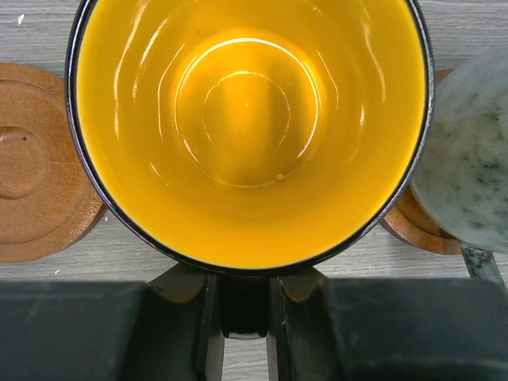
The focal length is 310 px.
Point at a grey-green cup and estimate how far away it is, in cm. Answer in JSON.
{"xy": [468, 175], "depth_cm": 11.9}
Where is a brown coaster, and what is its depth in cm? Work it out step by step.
Position in the image: (36, 210)
Opposite edges: (51, 74), (51, 253)
Size in pixels = 253 - 74 = 179 px
Actual size ≈ 9.8 cm
Depth = focal length × actual size / size in pixels = 310 × 9.8 / 179 = 17.0 cm
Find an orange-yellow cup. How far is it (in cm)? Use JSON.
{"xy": [250, 127], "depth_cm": 13.8}
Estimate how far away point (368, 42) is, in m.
0.096
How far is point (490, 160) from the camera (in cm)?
11.0
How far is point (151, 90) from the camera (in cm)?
11.6
